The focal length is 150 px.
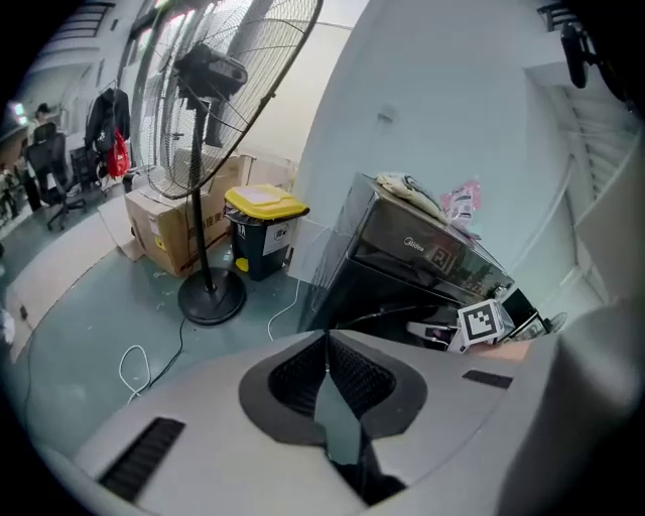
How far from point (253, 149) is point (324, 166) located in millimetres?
751

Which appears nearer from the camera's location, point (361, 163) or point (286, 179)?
point (361, 163)

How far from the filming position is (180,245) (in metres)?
0.716

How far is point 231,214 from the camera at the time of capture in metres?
0.673

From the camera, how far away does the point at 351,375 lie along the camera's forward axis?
8.0 cm

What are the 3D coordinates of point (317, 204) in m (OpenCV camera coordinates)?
(-0.032, -0.332, 0.934)

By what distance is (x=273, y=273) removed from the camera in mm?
1121

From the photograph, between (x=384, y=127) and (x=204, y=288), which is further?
(x=204, y=288)

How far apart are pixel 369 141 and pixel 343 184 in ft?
0.964

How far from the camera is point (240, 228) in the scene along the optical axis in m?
0.819

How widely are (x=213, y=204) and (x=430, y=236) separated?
1.171m

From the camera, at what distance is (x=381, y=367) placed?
6.1 cm

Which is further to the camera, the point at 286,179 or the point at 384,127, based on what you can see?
the point at 286,179

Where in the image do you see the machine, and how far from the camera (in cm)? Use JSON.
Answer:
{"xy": [424, 263], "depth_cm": 28.1}

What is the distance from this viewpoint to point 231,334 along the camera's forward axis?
69.1 centimetres

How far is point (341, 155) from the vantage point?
2.539 feet

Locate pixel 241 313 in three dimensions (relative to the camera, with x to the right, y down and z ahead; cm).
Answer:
(-47.8, 33.8, 79.8)

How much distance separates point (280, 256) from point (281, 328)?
1.588 feet
